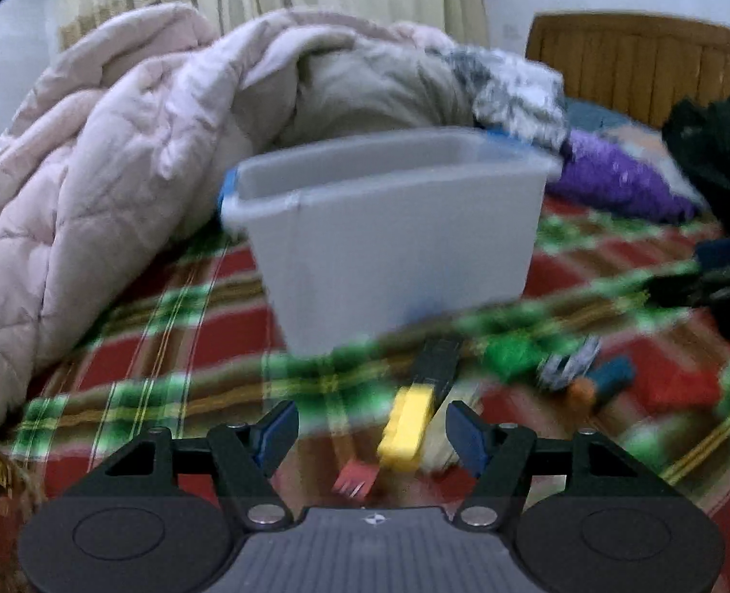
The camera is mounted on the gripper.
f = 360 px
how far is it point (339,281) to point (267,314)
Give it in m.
Roughly 0.121 m.
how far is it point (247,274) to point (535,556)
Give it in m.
Roughly 0.424 m.
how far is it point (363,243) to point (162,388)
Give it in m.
Roughly 0.217 m.
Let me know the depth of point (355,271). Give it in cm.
The depth is 25.6 cm.
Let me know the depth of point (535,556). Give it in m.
Looks like 0.041 m.
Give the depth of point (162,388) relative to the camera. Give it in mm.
276 mm or so.
